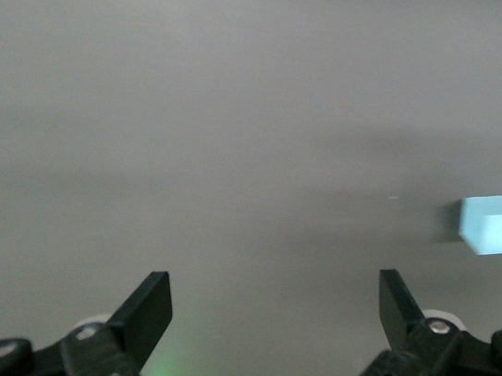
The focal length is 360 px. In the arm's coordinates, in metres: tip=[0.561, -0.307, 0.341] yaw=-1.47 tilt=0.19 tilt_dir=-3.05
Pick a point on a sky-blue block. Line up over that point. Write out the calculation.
Sky-blue block: pixel (494, 223)
Spot straight below the gripper: (291, 135)
Error right in the image: about 0.263 m
Error up in the image: about -0.107 m
Image right, in the arm's axes = (cos(yaw), sin(yaw)) = (cos(-1.47), sin(-1.47)) = (0.101, -0.995)
Image up, in the arm's axes = (-sin(yaw), cos(yaw)) = (0.995, 0.101)
Move = error right * image right + error up * image up = 0.263 * (0.101, -0.995) + (-0.107) * (0.995, 0.101) = (-0.080, -0.272) m
Target = tip + move = (0.561, -0.307) + (-0.080, -0.272) = (0.481, -0.579) m
Length of the move = sqrt((-0.080)^2 + (-0.272)^2) = 0.284 m
Already lined up (within 0.02 m)? 0.284 >= 0.02, so no
